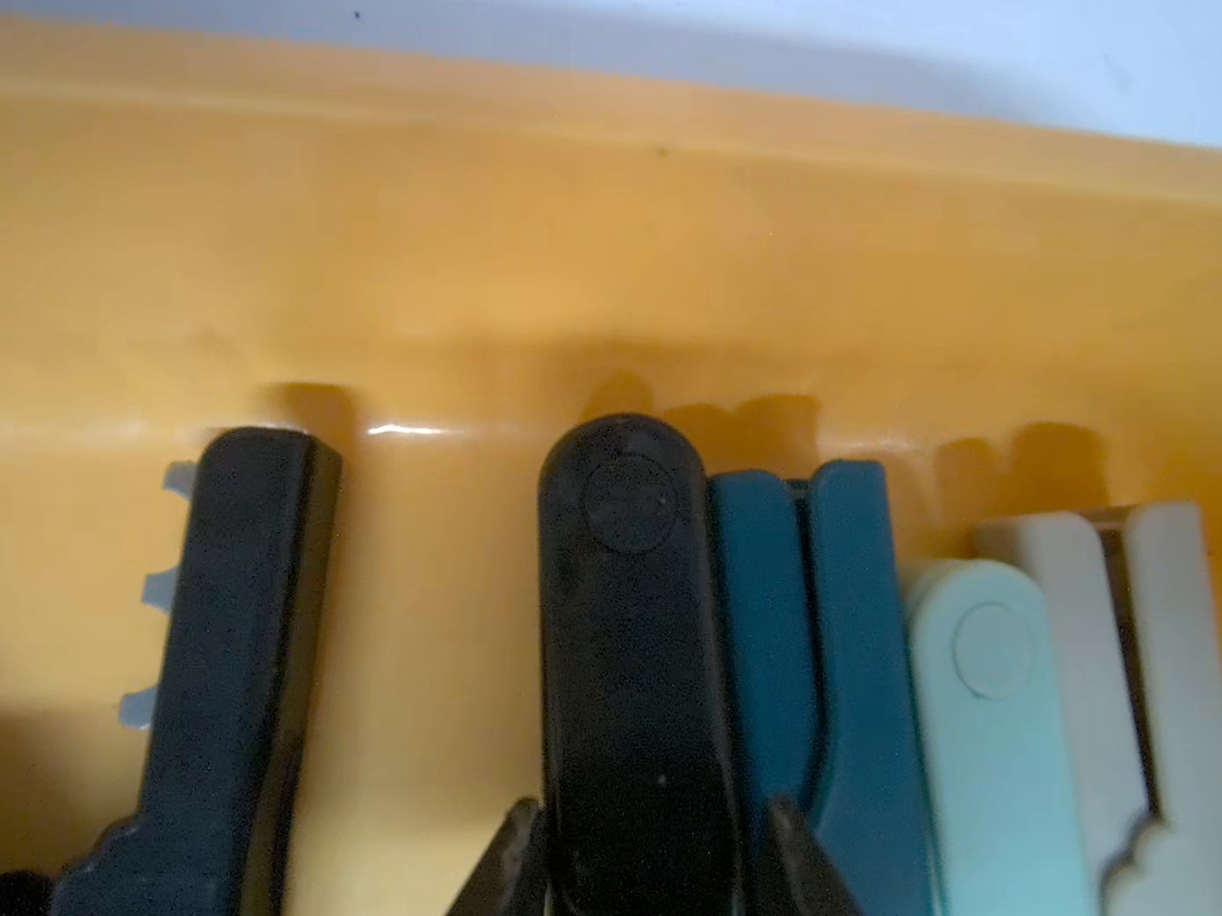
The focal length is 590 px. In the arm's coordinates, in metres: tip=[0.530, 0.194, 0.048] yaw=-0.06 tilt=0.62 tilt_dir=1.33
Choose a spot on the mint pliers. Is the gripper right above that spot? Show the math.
Mint pliers: pixel (995, 746)
Going straight down, the gripper lands at: (660, 827)
Error right in the image ≈ 0.062 m
Error up in the image ≈ 0.010 m
Image right, in the arm's axes = (cos(yaw), sin(yaw)) = (cos(-0.06), sin(-0.06)) = (0.998, -0.060)
Image up, in the arm's axes = (-sin(yaw), cos(yaw)) = (0.060, 0.998)
Move = error right × image right + error up × image up = 0.062 × (0.998, -0.060) + 0.010 × (0.060, 0.998) = (0.062, 0.006) m
Target = tip + move = (0.530, 0.194) + (0.062, 0.006) = (0.592, 0.200) m
Length of the move = √(0.062² + 0.006²) = 0.062 m
Lined up (within 0.02 m)? 0.062 ≥ 0.02, so no
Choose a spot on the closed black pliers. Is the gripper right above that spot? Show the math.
Closed black pliers: pixel (629, 654)
Going straight down, the gripper lands at: (660, 827)
Error right in the image ≈ -0.006 m
Error up in the image ≈ 0.026 m
Image right, in the arm's axes = (cos(yaw), sin(yaw)) = (cos(-0.06), sin(-0.06)) = (0.998, -0.060)
Image up, in the arm's axes = (-sin(yaw), cos(yaw)) = (0.060, 0.998)
Move = error right × image right + error up × image up = -0.006 × (0.998, -0.060) + 0.026 × (0.060, 0.998) = (-0.004, 0.026) m
Target = tip + move = (0.530, 0.194) + (-0.004, 0.026) = (0.526, 0.220) m
Length of the move = √((-0.004)² + 0.026²) = 0.026 m
Lined up (within 0.02 m)? 0.026 ≥ 0.02, so no
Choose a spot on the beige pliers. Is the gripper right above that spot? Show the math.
Beige pliers: pixel (1159, 661)
Going straight down, the gripper lands at: (660, 827)
Error right in the image ≈ 0.099 m
Error up in the image ≈ 0.023 m
Image right, in the arm's axes = (cos(yaw), sin(yaw)) = (cos(-0.06), sin(-0.06)) = (0.998, -0.060)
Image up, in the arm's axes = (-sin(yaw), cos(yaw)) = (0.060, 0.998)
Move = error right × image right + error up × image up = 0.099 × (0.998, -0.060) + 0.023 × (0.060, 0.998) = (0.100, 0.017) m
Target = tip + move = (0.530, 0.194) + (0.100, 0.017) = (0.630, 0.211) m
Length of the move = √(0.100² + 0.017²) = 0.101 m
Lined up (within 0.02 m)? 0.101 ≥ 0.02, so no
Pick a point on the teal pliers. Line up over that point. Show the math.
Teal pliers: pixel (813, 627)
Going straight down, the gripper lands at: (660, 827)
Error right in the image ≈ 0.028 m
Error up in the image ≈ 0.030 m
Image right, in the arm's axes = (cos(yaw), sin(yaw)) = (cos(-0.06), sin(-0.06)) = (0.998, -0.060)
Image up, in the arm's axes = (-sin(yaw), cos(yaw)) = (0.060, 0.998)
Move = error right × image right + error up × image up = 0.028 × (0.998, -0.060) + 0.030 × (0.060, 0.998) = (0.030, 0.028) m
Target = tip + move = (0.530, 0.194) + (0.030, 0.028) = (0.560, 0.222) m
Length of the move = √(0.030² + 0.028²) = 0.041 m
Already lined up (within 0.02 m)? 0.041 ≥ 0.02, so no
